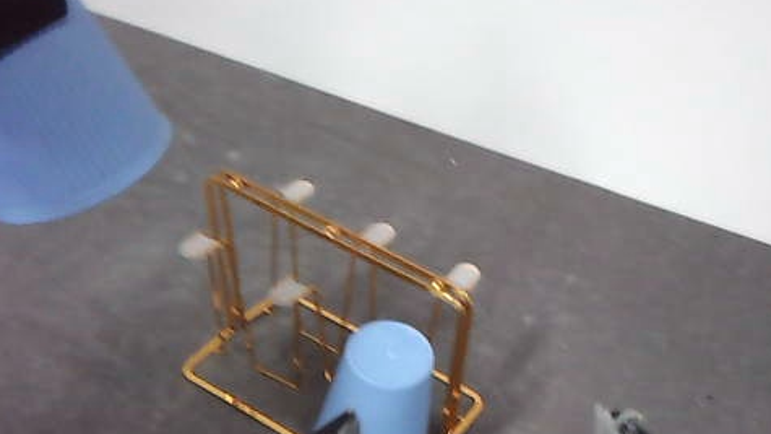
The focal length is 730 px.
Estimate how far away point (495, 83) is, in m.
0.90
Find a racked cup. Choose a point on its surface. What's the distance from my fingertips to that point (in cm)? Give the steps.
Where the fingertips would meet: pixel (492, 429), depth ≈ 13.4 cm
Racked cup: pixel (380, 407), depth ≈ 46.3 cm
Ahead = object depth − fingertip depth = 46.3 − 13.4 = 32.9 cm
Right of the fingertips ≈ -7.1 cm
Down from the fingertips ≈ 4.9 cm
Total distance = √(ahead² + right² + down²) = √(32.9² + (-7.1)² + 4.9²) = 34.0 cm
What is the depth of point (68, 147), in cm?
20.3
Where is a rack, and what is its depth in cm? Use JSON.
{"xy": [336, 238], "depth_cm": 51.7}
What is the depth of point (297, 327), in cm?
66.2
